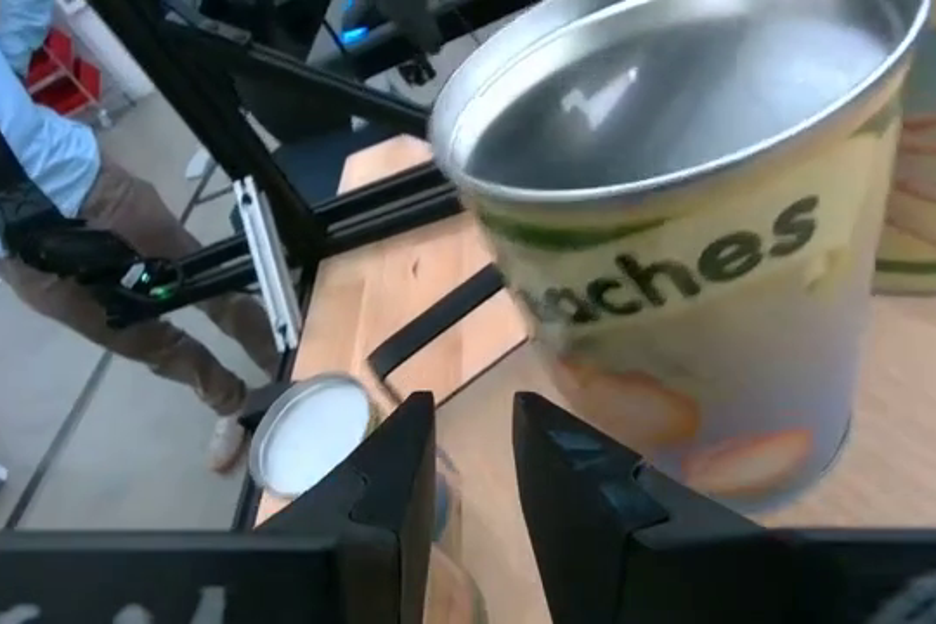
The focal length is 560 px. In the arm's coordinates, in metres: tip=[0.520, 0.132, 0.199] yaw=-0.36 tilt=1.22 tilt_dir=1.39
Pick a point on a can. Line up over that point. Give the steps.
Can: pixel (935, 233)
Spot straight below the gripper: (556, 528)
Offset right in the picture ≈ 0.102 m
Offset up in the picture ≈ 0.038 m
Picture right, in the arm's axes = (cos(yaw), sin(yaw)) = (cos(-0.36), sin(-0.36)) = (0.936, -0.352)
Picture up, in the arm's axes = (-sin(yaw), cos(yaw)) = (0.352, 0.936)
Move = offset right * picture right + offset up * picture up = 0.102 * (0.936, -0.352) + 0.038 * (0.352, 0.936) = (0.109, 0.000) m
Target = tip + move = (0.520, 0.132) + (0.109, 0.000) = (0.629, 0.132) m
Distance to move = sqrt(0.109^2 + 0.000^2) = 0.109 m
Lined up to begin with (within 0.02 m)? 0.109 >= 0.02, so no
